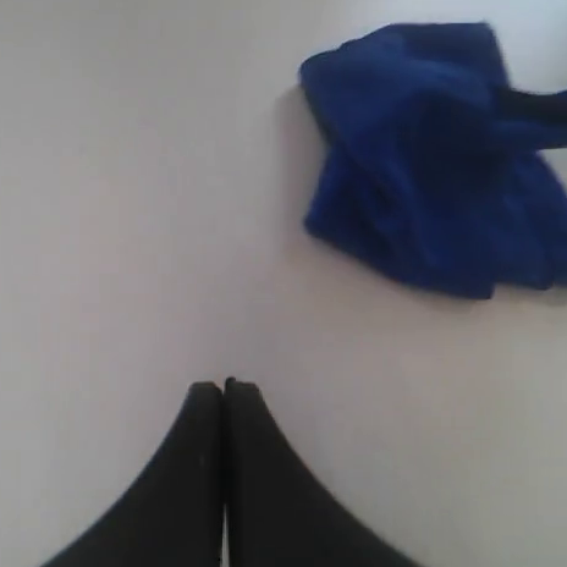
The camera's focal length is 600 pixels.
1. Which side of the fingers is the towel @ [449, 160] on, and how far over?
157 millimetres right
